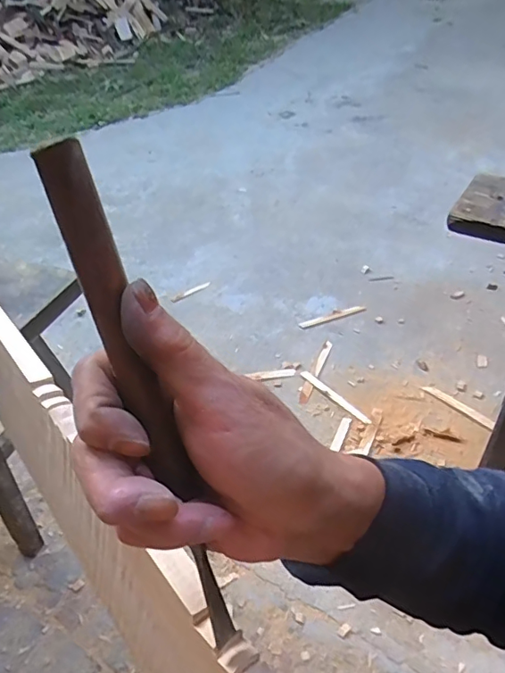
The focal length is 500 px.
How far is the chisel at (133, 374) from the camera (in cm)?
22.0
